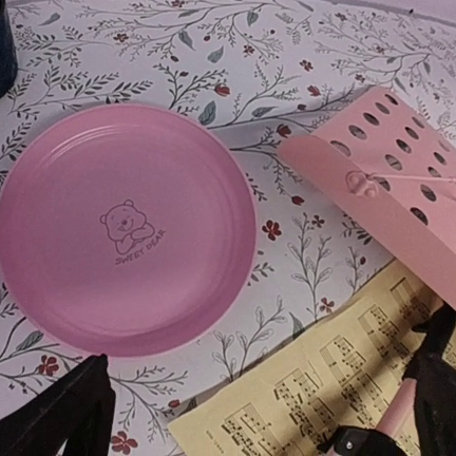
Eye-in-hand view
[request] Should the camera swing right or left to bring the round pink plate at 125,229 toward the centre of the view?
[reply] left
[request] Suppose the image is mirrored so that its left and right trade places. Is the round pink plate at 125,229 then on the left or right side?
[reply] right
